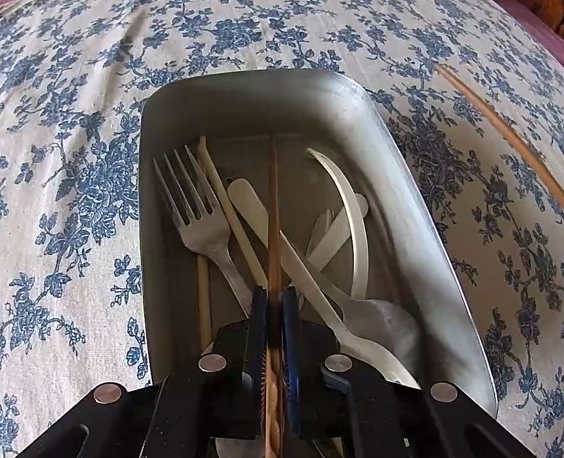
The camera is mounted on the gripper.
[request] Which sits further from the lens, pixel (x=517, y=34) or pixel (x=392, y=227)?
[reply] pixel (x=517, y=34)
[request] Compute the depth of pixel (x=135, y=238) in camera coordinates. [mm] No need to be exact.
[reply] 178mm
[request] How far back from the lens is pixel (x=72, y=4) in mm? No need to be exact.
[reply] 319mm
